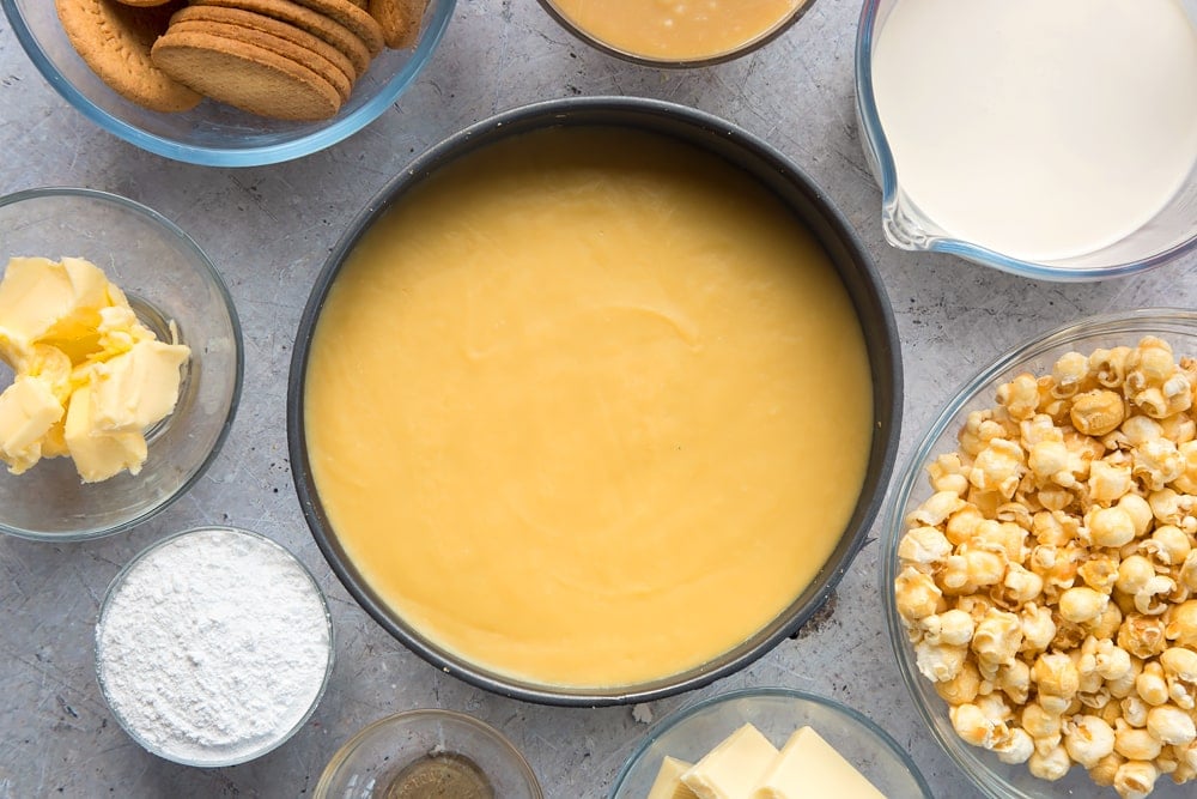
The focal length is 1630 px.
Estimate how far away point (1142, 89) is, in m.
0.62
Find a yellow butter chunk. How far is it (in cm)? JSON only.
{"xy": [137, 386], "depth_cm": 58.5}
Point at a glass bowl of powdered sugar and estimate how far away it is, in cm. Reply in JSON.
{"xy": [213, 647], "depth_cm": 60.7}
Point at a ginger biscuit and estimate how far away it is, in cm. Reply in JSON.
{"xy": [245, 76], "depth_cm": 57.6}
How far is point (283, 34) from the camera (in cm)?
56.9
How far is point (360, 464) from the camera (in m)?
0.60
